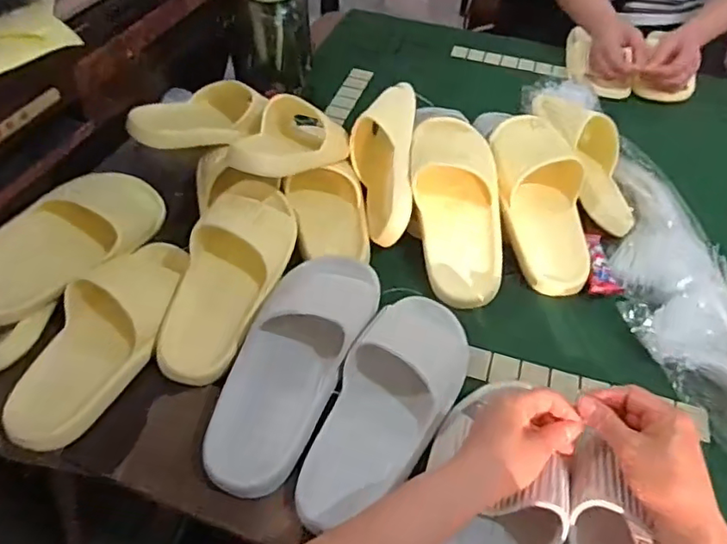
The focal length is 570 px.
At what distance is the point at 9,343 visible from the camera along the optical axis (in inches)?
22.59

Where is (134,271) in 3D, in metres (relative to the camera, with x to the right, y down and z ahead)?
(-0.266, -0.001, 0.662)

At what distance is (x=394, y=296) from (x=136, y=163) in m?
0.402

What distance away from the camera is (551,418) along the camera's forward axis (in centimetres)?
47.7

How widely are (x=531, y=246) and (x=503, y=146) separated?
0.147 m

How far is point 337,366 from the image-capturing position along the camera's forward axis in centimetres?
55.2

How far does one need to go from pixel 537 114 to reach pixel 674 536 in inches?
23.58

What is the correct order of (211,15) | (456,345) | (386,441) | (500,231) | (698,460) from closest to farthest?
(698,460)
(386,441)
(456,345)
(500,231)
(211,15)

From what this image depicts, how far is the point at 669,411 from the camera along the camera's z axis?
0.440 metres

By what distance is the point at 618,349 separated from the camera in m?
0.619

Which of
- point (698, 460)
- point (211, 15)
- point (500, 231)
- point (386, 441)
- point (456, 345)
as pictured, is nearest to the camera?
point (698, 460)

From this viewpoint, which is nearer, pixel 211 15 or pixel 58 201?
pixel 58 201

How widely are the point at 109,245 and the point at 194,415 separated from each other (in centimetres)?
22.1

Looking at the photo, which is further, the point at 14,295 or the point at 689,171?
the point at 689,171

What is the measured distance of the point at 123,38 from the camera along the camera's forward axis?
2.133 feet

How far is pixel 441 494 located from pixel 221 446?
20.4 cm

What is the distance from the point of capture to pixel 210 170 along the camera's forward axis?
732mm

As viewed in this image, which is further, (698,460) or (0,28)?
(0,28)

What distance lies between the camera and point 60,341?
23.18 inches

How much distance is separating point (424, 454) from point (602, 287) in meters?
0.300

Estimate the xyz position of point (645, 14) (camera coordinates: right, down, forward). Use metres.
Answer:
(0.556, -0.509, 1.124)

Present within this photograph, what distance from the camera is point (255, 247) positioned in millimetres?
619

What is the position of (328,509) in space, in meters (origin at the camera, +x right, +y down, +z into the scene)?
(-0.030, 0.203, 0.487)
